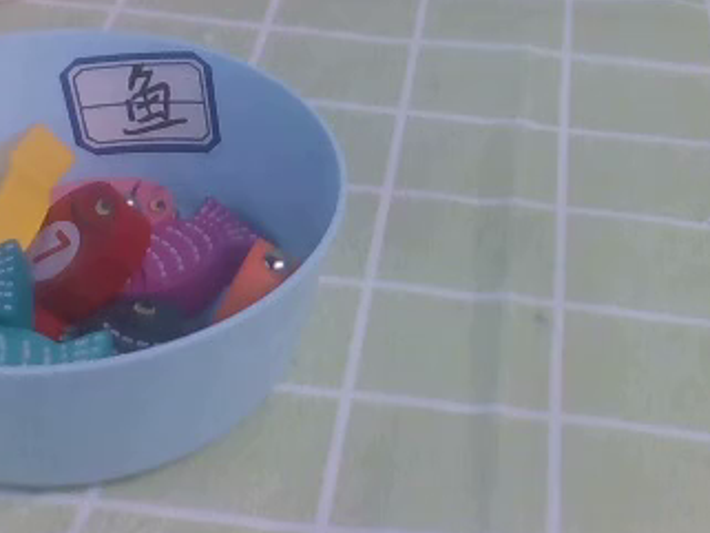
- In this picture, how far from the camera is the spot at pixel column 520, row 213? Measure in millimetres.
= 364
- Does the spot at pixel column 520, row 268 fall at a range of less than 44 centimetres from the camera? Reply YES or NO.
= YES.
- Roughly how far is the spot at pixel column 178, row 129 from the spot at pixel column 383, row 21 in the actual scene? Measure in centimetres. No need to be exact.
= 12
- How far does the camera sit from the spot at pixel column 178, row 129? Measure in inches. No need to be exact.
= 13
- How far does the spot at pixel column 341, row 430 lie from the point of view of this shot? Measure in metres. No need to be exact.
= 0.30
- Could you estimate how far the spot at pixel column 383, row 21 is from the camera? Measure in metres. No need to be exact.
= 0.44
